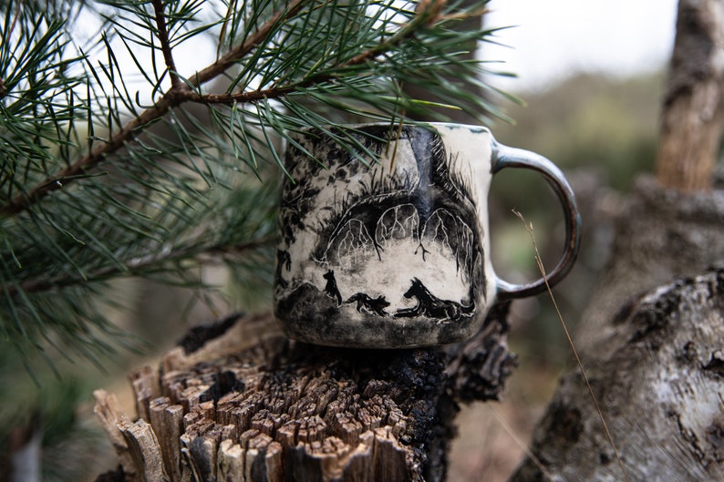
The true width of the ceramic mug at [398, 235] is 0.119 m.
The tree stump at [300, 406] is at a depth of 0.246 m.
